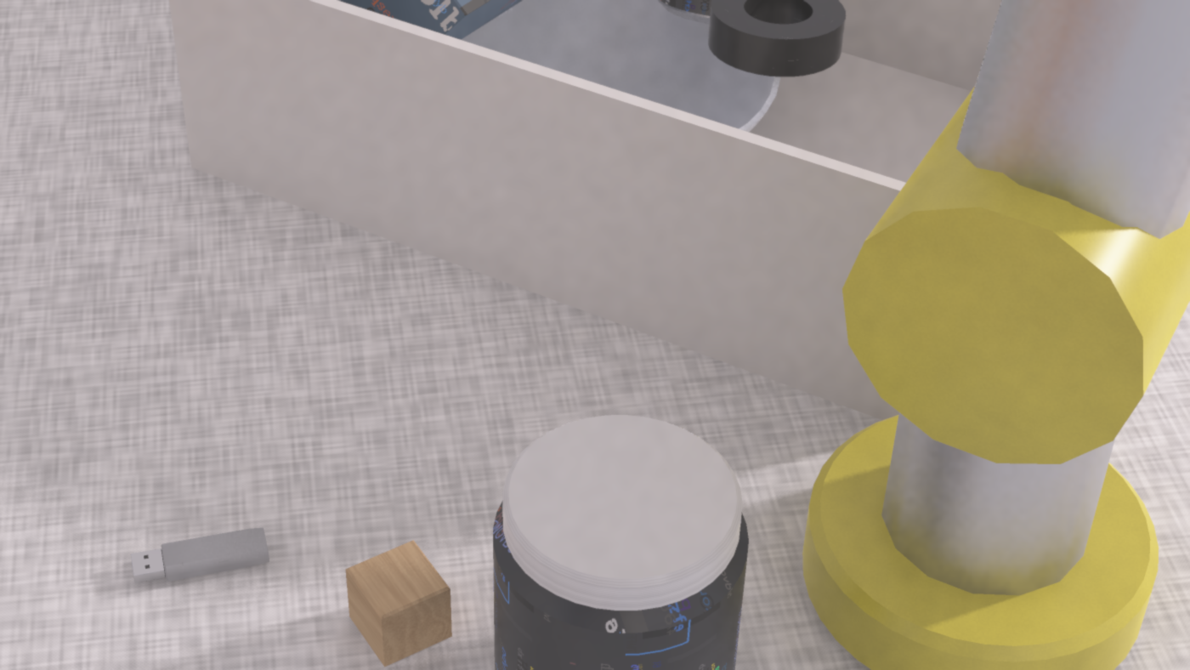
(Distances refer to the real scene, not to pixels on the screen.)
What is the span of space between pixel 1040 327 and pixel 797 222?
20.1cm

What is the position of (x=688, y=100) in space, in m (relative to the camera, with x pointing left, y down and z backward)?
(-0.048, -0.120, -1.018)

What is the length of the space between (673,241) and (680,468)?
201 mm

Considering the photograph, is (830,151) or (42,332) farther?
(830,151)

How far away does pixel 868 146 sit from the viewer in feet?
3.291

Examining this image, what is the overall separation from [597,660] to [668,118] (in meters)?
0.255

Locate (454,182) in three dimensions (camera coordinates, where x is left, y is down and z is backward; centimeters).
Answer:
(6.3, -6.9, -89.8)

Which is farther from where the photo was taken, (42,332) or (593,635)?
(42,332)

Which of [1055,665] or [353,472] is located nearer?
[1055,665]

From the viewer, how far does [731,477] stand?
2.199ft

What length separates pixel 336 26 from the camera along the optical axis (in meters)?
0.876

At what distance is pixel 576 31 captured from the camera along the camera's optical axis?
3.398 feet

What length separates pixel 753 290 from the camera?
2.784ft

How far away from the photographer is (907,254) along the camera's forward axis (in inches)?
25.05

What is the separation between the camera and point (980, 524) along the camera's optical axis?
0.714 meters

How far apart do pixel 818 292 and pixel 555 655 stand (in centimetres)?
23.7

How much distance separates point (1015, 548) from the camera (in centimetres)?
72.0
